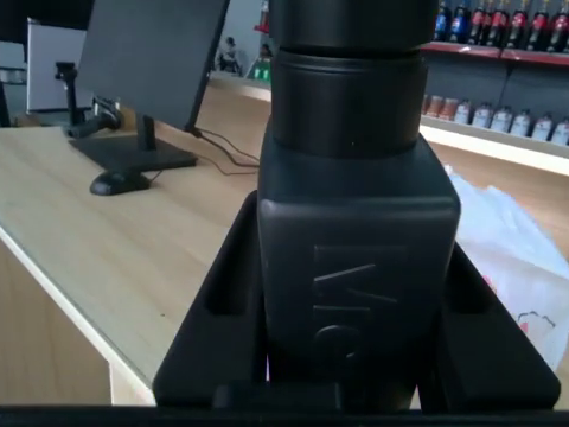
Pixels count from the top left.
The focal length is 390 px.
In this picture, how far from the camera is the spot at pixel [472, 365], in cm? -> 6.8 centimeters.
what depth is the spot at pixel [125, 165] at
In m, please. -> 0.705 meters.
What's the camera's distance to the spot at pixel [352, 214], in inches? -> 2.5 inches.
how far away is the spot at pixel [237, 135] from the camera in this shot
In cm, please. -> 87.1 centimeters.
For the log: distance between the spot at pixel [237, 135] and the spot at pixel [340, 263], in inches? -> 32.7 inches.
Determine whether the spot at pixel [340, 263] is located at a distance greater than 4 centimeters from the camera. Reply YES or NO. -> YES.
